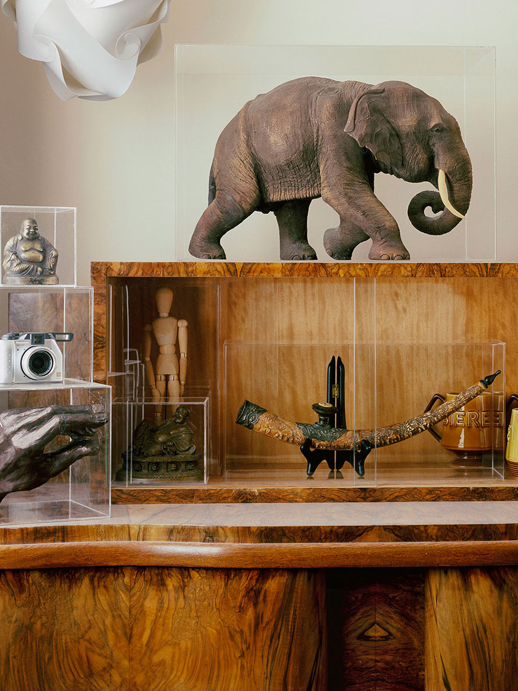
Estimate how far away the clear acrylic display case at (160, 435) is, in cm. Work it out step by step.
Edges: (113, 440), (207, 440)
Real size ≈ 15.1 cm
Size in pixels = 207 - 113 = 94 px
Focal length ≈ 790 px
Distance from the camera = focal length · real size / size in pixels = 790 · 15.1 / 94 = 126.9 cm
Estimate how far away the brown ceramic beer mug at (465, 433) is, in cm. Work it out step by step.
Edges: (428, 429), (504, 429)
Real size ≈ 12.9 cm
Size in pixels = 504 - 428 = 76 px
Distance from the camera = focal length · real size / size in pixels = 790 · 12.9 / 76 = 134.1 cm
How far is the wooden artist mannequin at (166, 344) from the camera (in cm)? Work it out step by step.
Edges: (164, 287), (164, 398)
Real size ≈ 18.5 cm
Size in pixels = 398 - 287 = 111 px
Distance from the camera = focal length · real size / size in pixels = 790 · 18.5 / 111 = 131.7 cm
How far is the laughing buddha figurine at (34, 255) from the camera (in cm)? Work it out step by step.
Edges: (30, 218), (30, 284)
Real size ≈ 9.5 cm
Size in pixels = 284 - 218 = 66 px
Distance from the camera = focal length · real size / size in pixels = 790 · 9.5 / 66 = 113.7 cm
